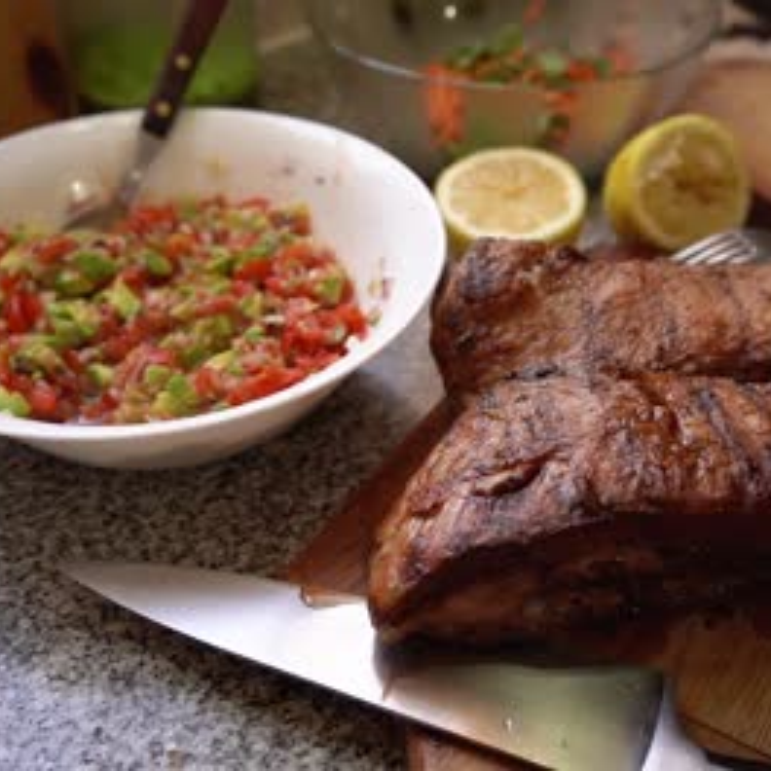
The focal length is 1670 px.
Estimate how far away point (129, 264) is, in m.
0.718
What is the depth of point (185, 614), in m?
0.593
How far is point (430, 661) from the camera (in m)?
0.579
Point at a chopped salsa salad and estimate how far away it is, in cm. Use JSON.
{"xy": [144, 313], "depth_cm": 69.1}
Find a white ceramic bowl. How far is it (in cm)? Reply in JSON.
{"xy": [191, 162], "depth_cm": 75.4}
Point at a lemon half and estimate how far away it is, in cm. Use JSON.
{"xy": [512, 197], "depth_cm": 76.8}
